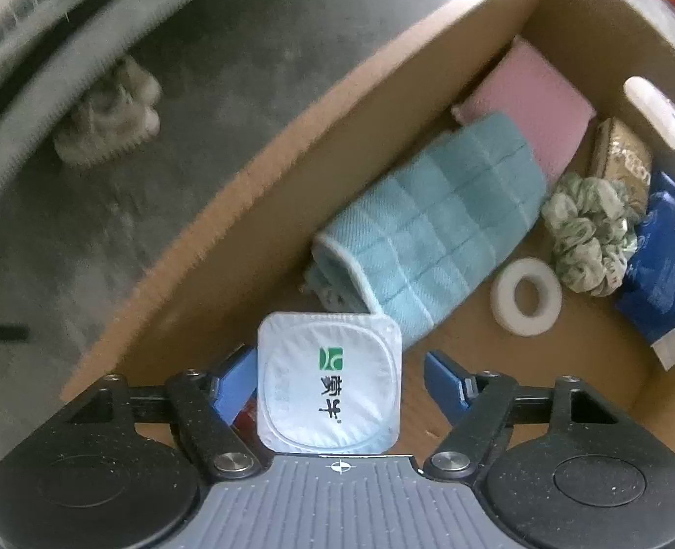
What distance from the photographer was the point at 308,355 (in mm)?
148

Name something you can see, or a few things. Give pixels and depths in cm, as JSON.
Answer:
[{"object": "yogurt cup", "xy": [329, 385], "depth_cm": 14.6}, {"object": "teal towel", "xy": [431, 244], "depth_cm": 18.9}, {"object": "box", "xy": [292, 141], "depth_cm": 10.7}]

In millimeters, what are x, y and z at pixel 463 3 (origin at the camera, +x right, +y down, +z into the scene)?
(53, -115, 118)

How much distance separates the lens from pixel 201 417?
0.076 m

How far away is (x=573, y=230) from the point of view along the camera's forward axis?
185 mm

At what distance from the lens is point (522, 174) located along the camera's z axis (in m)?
0.186

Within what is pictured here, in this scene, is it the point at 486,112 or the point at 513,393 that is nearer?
the point at 513,393

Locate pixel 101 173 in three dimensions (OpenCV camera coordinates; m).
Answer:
(-0.483, -0.204, 0.617)

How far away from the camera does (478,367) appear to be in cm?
20.0

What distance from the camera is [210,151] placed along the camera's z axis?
2.064 feet

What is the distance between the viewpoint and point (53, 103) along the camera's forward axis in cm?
34.6

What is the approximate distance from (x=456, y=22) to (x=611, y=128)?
0.184m

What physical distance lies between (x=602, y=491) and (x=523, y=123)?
8.50 inches

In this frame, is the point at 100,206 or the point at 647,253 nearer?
the point at 647,253

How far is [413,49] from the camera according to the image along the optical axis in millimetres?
113

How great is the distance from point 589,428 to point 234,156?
26.27 inches

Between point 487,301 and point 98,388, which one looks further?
point 487,301

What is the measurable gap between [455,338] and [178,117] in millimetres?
676
